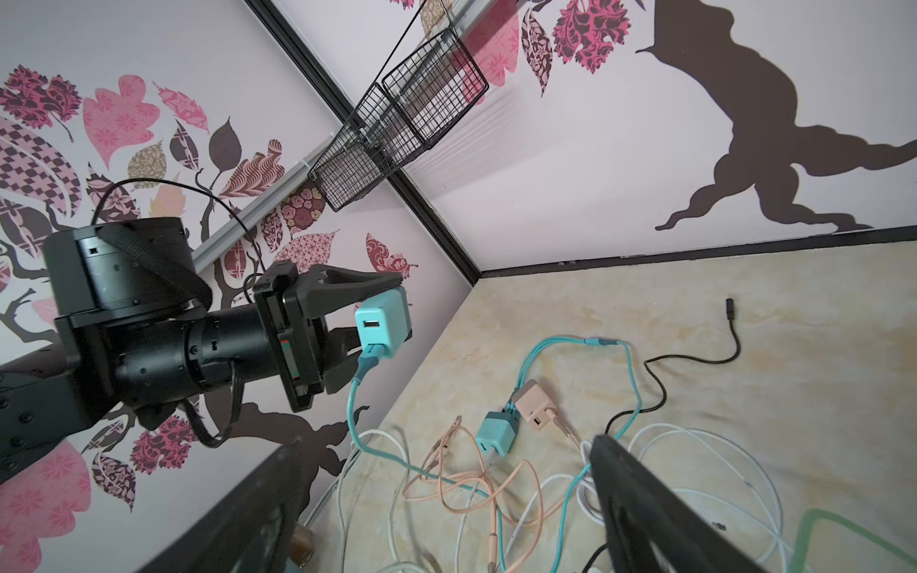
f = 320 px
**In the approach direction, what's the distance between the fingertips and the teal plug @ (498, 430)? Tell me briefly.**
0.224 m from the fingertips.

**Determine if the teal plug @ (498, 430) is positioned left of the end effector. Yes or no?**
no

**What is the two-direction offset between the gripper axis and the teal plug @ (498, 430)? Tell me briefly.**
Go 0.073 m right and 0.274 m down.

